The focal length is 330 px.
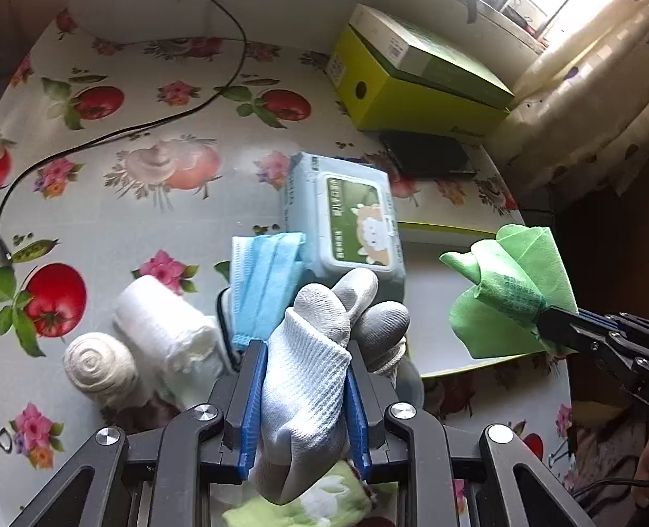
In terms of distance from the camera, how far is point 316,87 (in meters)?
0.431

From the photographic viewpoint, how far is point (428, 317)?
0.325 meters

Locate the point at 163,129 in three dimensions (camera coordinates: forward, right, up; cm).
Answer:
(31.0, -17.8, 15.2)

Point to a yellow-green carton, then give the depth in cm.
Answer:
(407, 88), 35.7 cm

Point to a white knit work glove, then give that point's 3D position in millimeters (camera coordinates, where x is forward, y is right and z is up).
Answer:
[310, 378], at (99, -4, -37)

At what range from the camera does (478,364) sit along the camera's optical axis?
0.289 meters

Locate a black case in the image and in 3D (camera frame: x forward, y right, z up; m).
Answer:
(428, 154), at (0.435, 0.152, 0.157)

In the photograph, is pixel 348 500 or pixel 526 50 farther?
pixel 526 50

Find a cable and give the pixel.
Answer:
(116, 133)

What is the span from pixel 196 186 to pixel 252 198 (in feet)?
0.191

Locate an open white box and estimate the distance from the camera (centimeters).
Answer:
(428, 314), 32.6 centimeters

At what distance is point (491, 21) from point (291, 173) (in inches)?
20.27

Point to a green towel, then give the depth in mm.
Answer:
(295, 515), 186 mm

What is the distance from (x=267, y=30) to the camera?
0.406 m

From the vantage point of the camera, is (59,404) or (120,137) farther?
(120,137)

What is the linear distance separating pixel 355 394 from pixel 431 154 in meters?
0.427

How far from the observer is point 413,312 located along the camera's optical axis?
0.321 m

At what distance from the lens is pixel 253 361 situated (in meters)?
0.105

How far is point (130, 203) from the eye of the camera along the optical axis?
0.264 meters

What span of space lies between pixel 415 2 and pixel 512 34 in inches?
9.32

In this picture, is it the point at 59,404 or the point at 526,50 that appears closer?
the point at 59,404

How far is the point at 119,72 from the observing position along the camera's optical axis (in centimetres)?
32.2

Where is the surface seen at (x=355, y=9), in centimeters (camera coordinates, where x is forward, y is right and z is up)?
(36.1, 5.3, 36.6)
